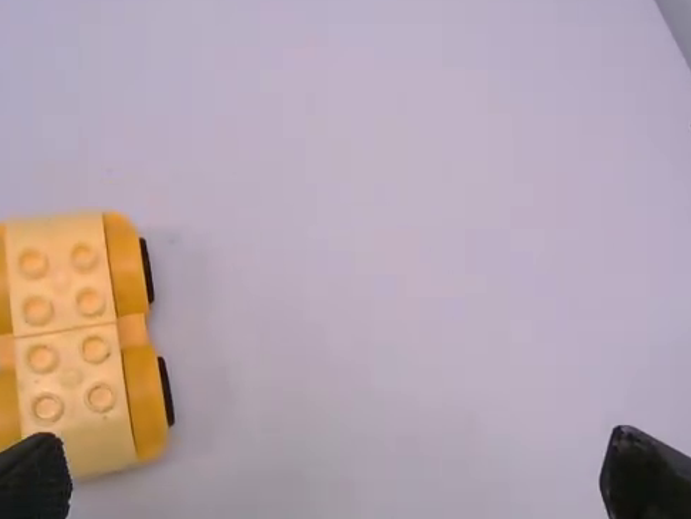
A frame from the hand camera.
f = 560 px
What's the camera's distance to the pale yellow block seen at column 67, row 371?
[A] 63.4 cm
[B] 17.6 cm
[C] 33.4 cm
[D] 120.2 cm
B
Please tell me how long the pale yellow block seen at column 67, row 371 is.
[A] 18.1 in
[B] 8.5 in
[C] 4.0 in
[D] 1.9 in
D
